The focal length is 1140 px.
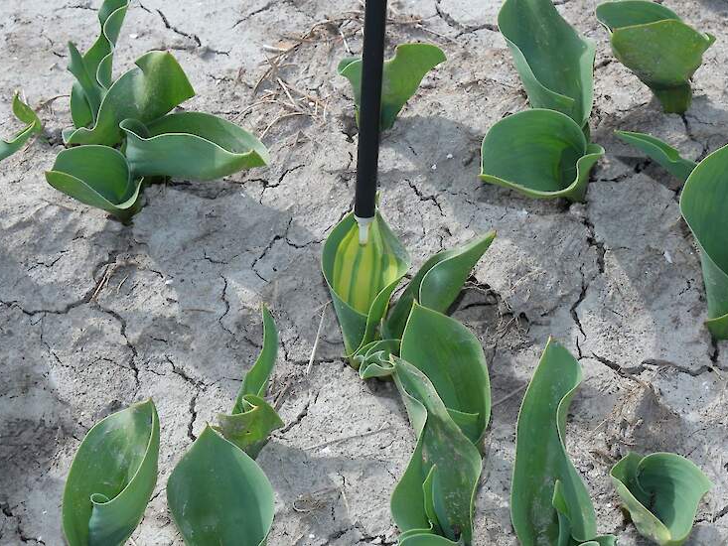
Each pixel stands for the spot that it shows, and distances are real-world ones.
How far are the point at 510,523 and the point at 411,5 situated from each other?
160cm

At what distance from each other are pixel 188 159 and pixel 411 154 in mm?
569

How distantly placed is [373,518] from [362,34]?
1.44 metres

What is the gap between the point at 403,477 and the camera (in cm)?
188

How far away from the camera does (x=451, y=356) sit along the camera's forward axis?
2129mm

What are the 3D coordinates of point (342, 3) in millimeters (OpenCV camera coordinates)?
(-61, -747, 3150)

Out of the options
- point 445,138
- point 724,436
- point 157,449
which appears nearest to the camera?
point 157,449

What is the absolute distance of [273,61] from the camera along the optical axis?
2982 mm

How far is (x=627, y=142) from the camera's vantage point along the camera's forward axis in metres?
2.71

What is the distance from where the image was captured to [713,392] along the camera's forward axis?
7.51 ft

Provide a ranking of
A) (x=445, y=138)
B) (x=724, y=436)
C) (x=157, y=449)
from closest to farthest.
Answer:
(x=157, y=449), (x=724, y=436), (x=445, y=138)

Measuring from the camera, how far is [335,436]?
2.24 m

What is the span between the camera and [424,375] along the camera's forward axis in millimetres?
1971

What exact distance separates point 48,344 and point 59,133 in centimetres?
65

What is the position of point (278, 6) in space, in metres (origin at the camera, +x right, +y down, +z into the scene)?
(-0.24, -0.74, 3.16)

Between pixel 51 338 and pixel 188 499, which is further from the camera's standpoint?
pixel 51 338

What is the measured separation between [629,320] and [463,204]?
0.48 meters

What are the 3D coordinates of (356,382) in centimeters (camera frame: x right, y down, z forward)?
(-2, 22, 233)

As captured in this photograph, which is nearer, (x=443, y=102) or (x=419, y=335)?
(x=419, y=335)

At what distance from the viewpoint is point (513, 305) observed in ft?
7.97

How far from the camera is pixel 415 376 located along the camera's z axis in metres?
1.99

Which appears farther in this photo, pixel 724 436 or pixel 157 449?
pixel 724 436

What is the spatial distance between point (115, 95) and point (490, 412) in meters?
1.13
